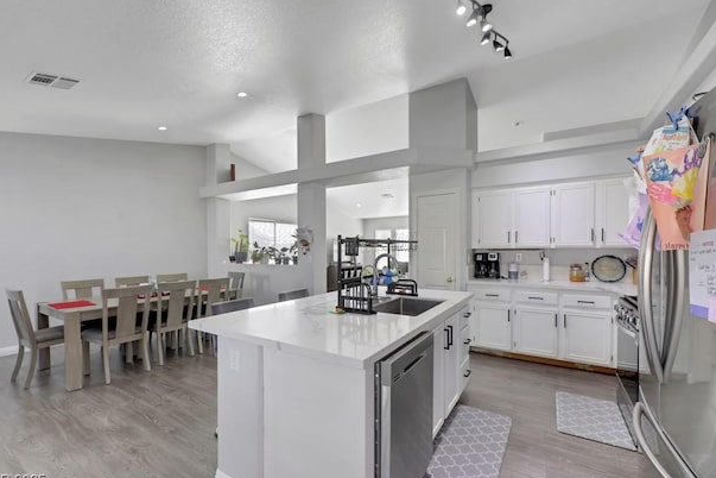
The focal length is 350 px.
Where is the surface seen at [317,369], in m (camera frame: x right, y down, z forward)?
(-0.18, 0.59, 1.56)

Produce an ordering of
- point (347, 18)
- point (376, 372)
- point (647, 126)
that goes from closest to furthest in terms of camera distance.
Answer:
point (376, 372) → point (347, 18) → point (647, 126)

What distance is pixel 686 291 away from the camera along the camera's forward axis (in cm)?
113

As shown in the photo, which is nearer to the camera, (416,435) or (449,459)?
(416,435)

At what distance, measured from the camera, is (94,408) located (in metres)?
2.90

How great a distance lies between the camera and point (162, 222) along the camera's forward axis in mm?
5904

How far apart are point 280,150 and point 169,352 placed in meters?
4.76

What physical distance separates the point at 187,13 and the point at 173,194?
403 cm

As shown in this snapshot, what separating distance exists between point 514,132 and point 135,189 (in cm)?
631

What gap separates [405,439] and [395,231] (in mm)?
10626

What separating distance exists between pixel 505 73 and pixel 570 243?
208 cm

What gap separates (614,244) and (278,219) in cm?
760

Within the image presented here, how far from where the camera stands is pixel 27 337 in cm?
344

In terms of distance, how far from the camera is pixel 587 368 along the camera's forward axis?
3.66 meters

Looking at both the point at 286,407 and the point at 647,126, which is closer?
the point at 286,407

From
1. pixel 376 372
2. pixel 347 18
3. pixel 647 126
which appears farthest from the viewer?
pixel 647 126

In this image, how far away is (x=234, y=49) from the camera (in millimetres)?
3157

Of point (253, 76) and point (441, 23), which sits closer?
point (441, 23)

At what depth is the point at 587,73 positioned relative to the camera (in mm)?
4005

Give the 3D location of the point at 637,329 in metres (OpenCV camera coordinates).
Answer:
(1.68, 0.55, 2.09)

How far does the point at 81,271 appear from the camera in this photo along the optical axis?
200 inches

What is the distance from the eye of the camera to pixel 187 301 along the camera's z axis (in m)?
4.67

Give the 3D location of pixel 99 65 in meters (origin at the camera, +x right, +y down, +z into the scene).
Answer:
(-2.38, -1.59, 3.21)
